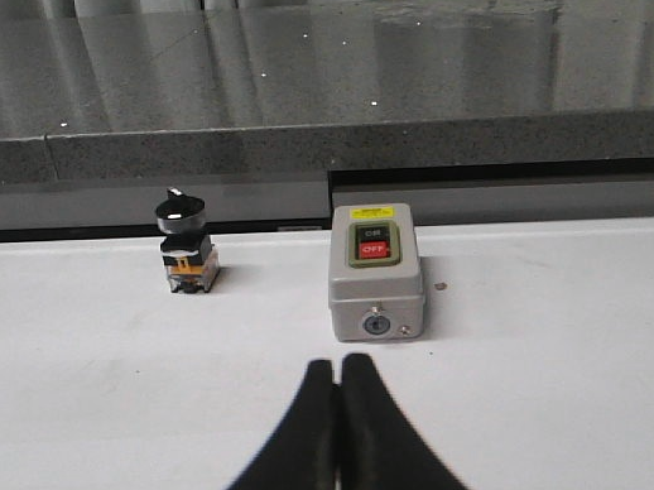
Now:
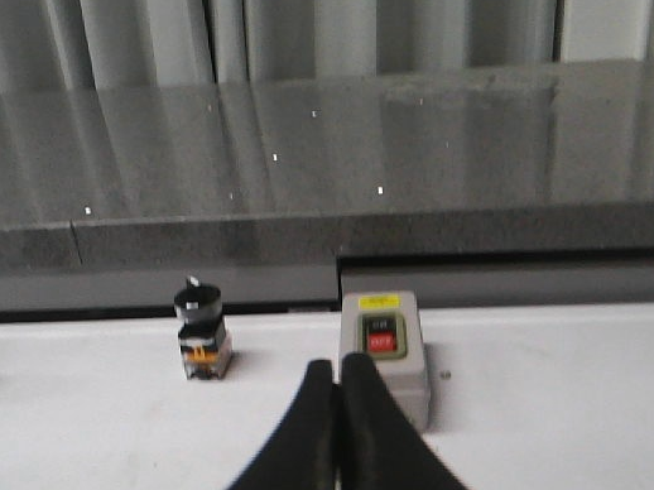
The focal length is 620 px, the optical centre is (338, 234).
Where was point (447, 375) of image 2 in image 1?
[443, 286]
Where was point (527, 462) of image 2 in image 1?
[524, 368]
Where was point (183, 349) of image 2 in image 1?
[166, 261]
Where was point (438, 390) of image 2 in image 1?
[433, 300]
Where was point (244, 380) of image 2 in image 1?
[232, 293]
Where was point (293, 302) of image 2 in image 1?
[283, 220]
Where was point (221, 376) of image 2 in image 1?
[208, 290]
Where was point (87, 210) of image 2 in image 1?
[63, 124]
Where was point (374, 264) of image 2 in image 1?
[367, 181]
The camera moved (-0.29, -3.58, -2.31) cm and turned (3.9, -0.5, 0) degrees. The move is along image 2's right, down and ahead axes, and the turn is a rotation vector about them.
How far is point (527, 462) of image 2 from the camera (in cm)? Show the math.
Match in image 1: (524, 368)
Lens distortion: small
Without the rotation = (524, 368) rotated by (-3.9, 0.5, 0) degrees = (533, 413)
Parallax in y = 413 - 462 = -49 px
Pixels from centre = 413 - 234 = 179 px
Depth = (focal length * move down - pixels from centre * move ahead) / parallax = (620 * (-3.58) - 179 * (-2.31)) / (-49) = (-2219.6 - (-413.49)) / (-49) = -1806.11 / (-49) = 36.9 cm
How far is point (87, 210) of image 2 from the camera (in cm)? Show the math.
Match in image 1: (63, 124)
Lens distortion: small
Without the rotation = (63, 124) rotated by (-3.9, 0.5, 0) degrees = (72, 167)
Parallax in y = 167 - 210 = -43 px
Pixels from centre = 167 - 234 = -67 px
Depth = (focal length * move down - pixels from centre * move ahead) / parallax = (620 * (-3.58) - (-67) * (-2.31)) / (-43) = (-2219.6 - 154.77) / (-43) = -2374.37 / (-43) = 55.2 cm
